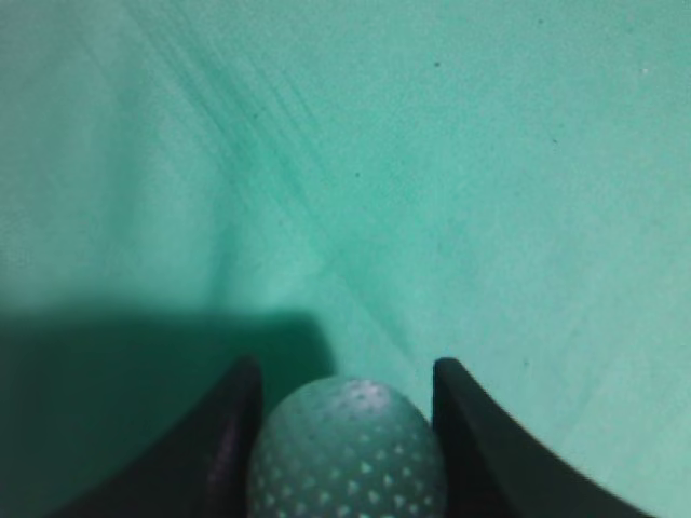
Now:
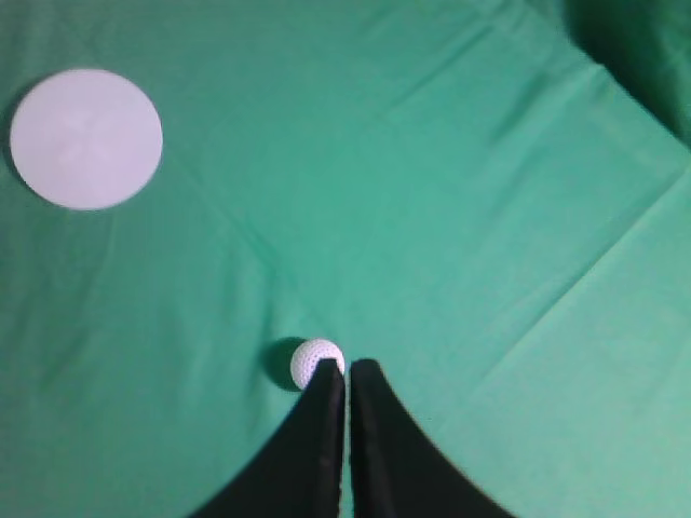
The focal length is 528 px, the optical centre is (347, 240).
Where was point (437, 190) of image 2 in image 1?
out of view
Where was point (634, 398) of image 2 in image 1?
out of view
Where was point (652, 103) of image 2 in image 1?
out of view
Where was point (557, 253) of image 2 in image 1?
out of view
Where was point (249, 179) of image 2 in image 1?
out of view
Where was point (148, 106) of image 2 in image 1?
out of view
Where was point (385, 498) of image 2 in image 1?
on the gripper
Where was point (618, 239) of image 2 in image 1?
out of view
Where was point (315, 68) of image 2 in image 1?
out of view
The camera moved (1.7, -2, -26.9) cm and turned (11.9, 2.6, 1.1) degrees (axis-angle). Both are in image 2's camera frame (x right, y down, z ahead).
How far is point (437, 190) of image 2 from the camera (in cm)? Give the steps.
In image 1: out of view, so can't triangulate
Depth ≈ 47.8 cm
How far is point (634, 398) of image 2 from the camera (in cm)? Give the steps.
In image 1: out of view, so can't triangulate
Depth ≈ 42.6 cm
